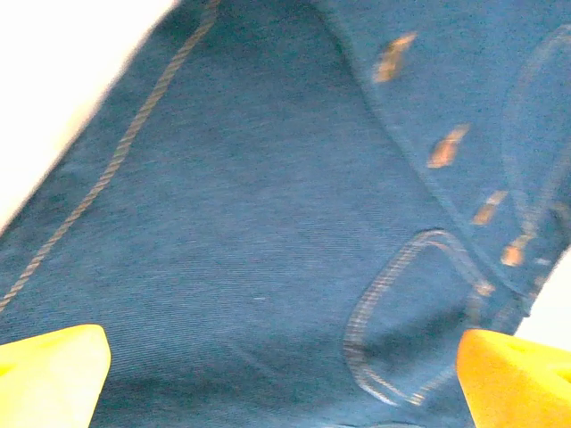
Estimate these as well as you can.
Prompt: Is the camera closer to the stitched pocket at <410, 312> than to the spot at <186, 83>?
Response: nope

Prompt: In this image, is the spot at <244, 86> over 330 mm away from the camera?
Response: nope

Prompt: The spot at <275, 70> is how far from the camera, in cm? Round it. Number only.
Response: 16

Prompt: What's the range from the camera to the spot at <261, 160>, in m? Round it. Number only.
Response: 0.17

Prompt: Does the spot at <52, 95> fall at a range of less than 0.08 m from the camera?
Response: nope

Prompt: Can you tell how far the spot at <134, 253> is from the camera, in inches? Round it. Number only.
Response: 6

